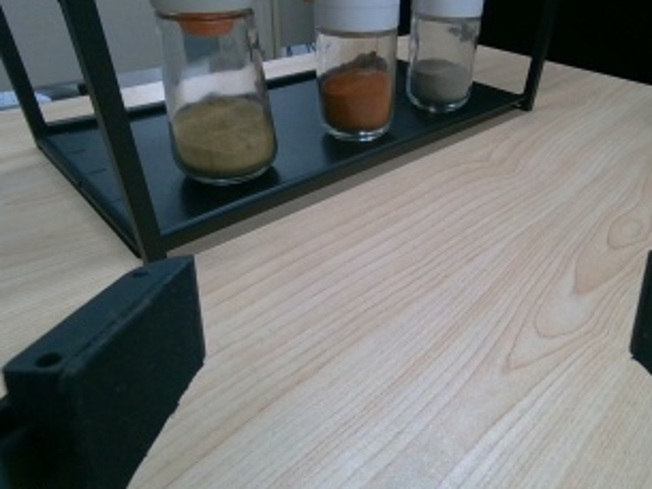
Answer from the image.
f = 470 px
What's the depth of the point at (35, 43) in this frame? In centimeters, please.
142.1 centimeters
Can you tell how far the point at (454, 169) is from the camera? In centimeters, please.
37.3 centimeters
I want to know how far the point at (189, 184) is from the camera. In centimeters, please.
33.5 centimeters
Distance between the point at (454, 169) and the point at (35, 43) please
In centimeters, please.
150.6 centimeters
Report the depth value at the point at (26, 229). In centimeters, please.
30.6 centimeters
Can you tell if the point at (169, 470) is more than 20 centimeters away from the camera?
No
